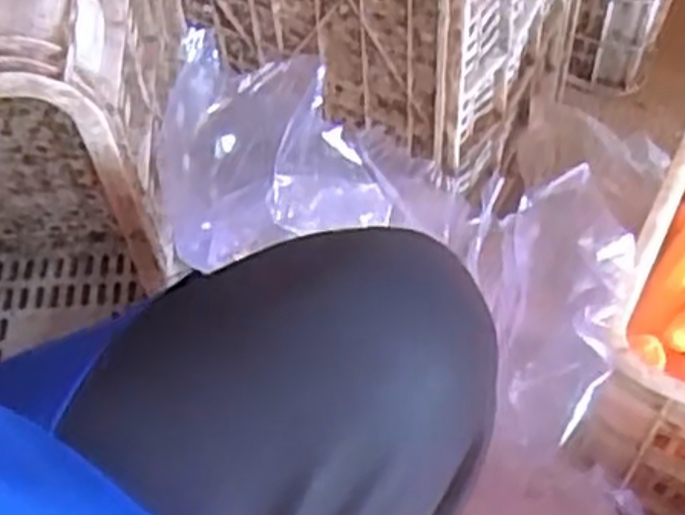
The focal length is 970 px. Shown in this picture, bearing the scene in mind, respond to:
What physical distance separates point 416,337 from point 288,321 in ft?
0.178

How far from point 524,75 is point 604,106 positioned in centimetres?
29.5

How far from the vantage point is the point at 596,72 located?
1.095m

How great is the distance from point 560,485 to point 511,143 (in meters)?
0.340

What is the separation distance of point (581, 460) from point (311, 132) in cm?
32.9

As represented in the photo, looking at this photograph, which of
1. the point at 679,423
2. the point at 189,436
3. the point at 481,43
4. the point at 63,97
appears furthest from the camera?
the point at 481,43

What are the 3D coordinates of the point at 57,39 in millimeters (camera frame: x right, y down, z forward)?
(-152, -116, 507)

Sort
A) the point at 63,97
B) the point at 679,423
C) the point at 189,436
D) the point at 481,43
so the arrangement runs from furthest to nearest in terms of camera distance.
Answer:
the point at 481,43, the point at 679,423, the point at 63,97, the point at 189,436

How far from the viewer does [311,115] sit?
2.086 ft

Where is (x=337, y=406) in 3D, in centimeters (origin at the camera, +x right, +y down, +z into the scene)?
(-0.2, 5.9, 39.0)

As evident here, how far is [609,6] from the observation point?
3.373 ft

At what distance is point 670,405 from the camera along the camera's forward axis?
2.087 ft

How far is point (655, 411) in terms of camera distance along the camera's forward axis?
0.651 m

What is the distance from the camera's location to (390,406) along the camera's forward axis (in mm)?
393

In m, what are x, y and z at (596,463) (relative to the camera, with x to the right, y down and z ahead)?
(0.193, 0.155, 0.743)

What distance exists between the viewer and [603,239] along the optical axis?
2.098 feet

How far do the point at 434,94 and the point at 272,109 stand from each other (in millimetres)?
158

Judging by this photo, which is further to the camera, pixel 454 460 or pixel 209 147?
pixel 209 147

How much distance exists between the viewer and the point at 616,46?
1.065 m

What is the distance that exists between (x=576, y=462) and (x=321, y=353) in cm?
41.3

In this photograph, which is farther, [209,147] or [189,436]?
[209,147]

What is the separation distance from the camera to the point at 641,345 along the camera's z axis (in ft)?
2.246
